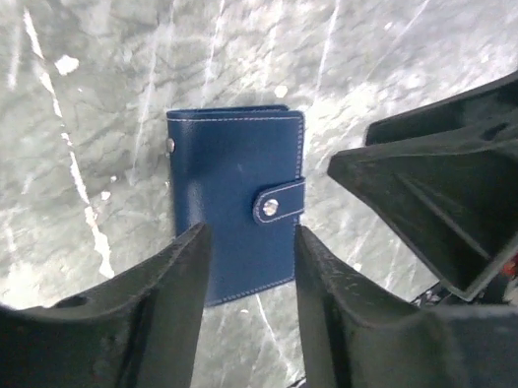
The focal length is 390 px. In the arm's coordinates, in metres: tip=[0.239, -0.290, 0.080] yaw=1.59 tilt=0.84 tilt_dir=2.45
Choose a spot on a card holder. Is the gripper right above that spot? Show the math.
Card holder: pixel (235, 157)
Going straight down, the gripper lands at: (204, 198)
Gap right in the image ~ 0.019 m
Gap up in the image ~ 0.020 m
Image right, in the arm's axes = (cos(yaw), sin(yaw)) = (cos(1.59), sin(1.59)) = (-0.019, 1.000)
Image up, in the arm's axes = (-sin(yaw), cos(yaw)) = (-1.000, -0.019)
Move = gap right * image right + gap up * image up = 0.019 * (-0.019, 1.000) + 0.020 * (-1.000, -0.019) = (-0.020, 0.019) m
Goal = tip + move = (0.239, -0.290) + (-0.020, 0.019) = (0.219, -0.271) m
Distance to move = sqrt((-0.020)**2 + 0.019**2) = 0.028 m
Lined up (within 0.02 m)? 0.028 >= 0.02, so no
